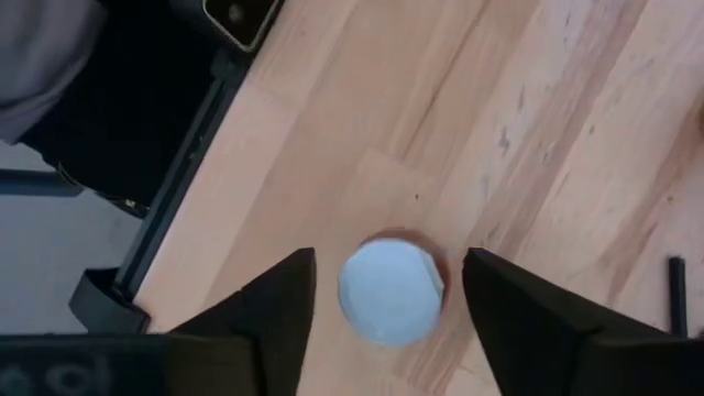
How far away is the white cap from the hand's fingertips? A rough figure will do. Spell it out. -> two centimetres
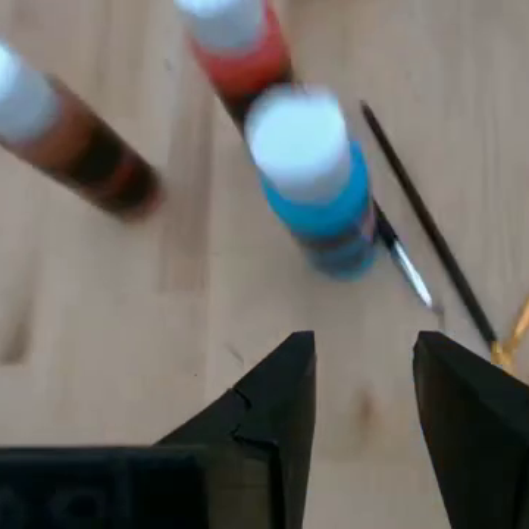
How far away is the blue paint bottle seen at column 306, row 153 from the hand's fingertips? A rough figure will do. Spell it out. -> five centimetres
